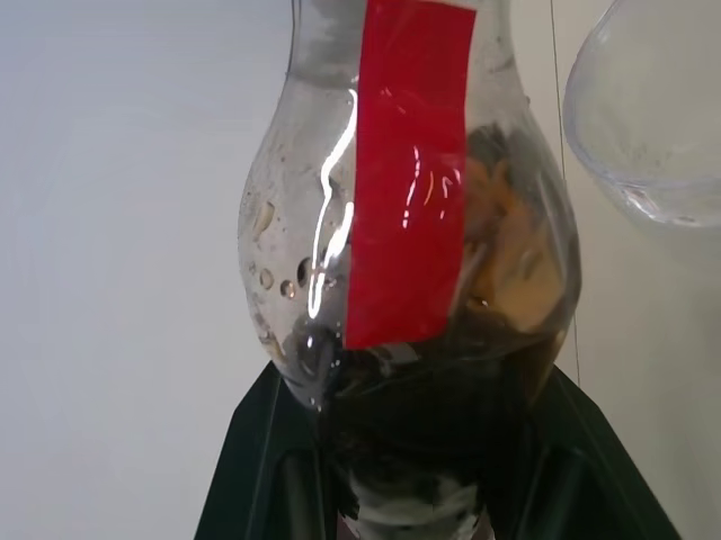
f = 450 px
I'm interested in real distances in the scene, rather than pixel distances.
- Give an estimate of the distance between point (483, 440) and point (259, 411). Answer in a sentence.
- That's roughly 33 mm.
- Compute the depth of point (403, 520) in camera coordinates. Answer in a sentence.
- Its depth is about 68 mm.
- In three-dimensional space, how far apart are point (403, 520) and point (564, 404)? Answer in a sentence.
- It comes to 31 mm.
- how far away is point (483, 440) from the camera in this shot
Tell me briefly.
- Roughly 64 mm.
- Give me the range from the camera to point (274, 425). Answer in a sentence.
- That's 63 mm.
- Determine the distance from point (532, 493) to point (595, 459). Answer in a sentence.
- It comes to 10 mm.
- What's the camera's distance to point (532, 493)? Answer in a sentence.
- It's about 63 mm away.
